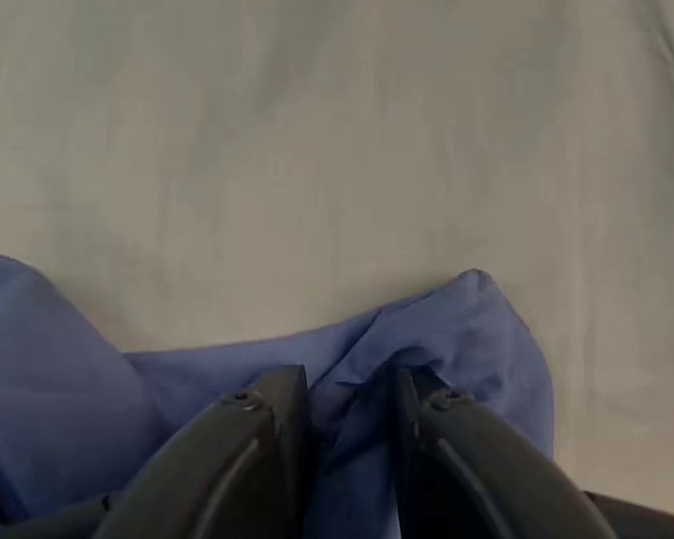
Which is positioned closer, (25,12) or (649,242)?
(649,242)

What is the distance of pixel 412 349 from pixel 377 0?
96mm

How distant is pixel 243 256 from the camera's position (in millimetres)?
112

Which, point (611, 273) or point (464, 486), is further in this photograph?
point (611, 273)

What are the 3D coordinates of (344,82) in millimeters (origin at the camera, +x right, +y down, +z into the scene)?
(2, -49, 115)

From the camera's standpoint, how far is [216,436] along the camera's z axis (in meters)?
0.08

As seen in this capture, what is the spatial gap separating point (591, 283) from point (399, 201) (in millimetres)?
52

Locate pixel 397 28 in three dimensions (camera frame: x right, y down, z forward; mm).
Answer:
(17, -66, 116)

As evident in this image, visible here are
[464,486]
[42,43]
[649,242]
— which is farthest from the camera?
[42,43]

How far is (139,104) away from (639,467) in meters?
0.17

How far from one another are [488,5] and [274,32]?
0.06 m

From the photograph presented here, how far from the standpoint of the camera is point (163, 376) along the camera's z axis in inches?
4.44

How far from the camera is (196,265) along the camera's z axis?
11.3 centimetres

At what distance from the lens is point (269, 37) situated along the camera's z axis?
0.12m

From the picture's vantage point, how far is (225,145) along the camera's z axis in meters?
0.12

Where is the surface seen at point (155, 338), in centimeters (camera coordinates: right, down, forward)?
(-4.5, 1.9, 11.2)

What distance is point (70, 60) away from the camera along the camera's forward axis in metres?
0.12

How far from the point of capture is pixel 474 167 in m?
0.11

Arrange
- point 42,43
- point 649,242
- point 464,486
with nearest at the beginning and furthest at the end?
point 464,486
point 649,242
point 42,43

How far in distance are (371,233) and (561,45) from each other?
0.08 metres

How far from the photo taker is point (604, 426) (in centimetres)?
10.0

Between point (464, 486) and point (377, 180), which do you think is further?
point (377, 180)

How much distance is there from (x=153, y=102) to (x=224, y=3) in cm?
3.8
